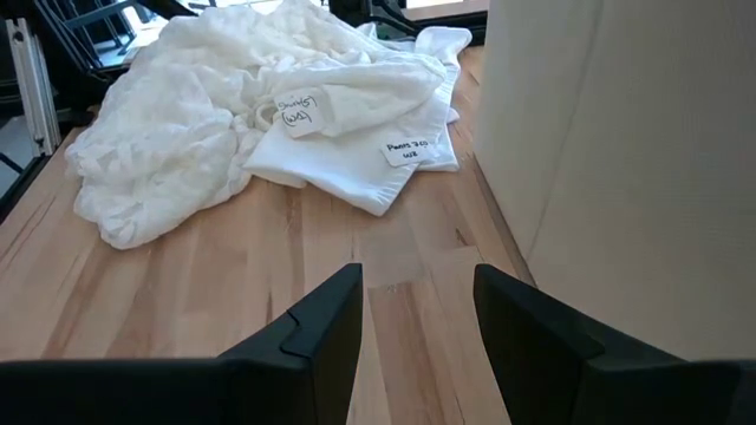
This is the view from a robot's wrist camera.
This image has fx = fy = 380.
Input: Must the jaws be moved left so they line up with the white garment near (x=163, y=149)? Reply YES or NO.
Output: YES
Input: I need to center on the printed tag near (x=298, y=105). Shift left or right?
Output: Going by the photo, left.
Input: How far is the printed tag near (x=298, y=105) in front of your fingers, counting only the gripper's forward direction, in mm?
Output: Something like 268 millimetres.
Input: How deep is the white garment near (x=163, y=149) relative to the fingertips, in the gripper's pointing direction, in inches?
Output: That'd be 8.3 inches.
